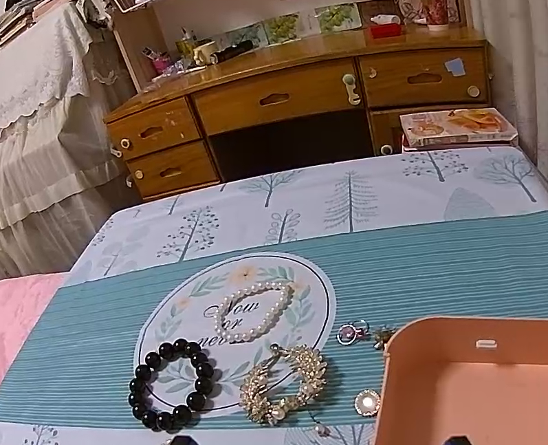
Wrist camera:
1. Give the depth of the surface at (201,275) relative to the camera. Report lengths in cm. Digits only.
46.9
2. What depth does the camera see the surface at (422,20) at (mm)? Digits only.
1219
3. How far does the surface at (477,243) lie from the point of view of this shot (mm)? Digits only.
376
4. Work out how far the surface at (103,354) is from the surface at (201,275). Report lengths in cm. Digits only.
14.0
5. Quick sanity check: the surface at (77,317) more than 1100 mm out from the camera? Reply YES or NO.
NO
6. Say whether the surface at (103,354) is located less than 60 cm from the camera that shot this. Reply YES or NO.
YES
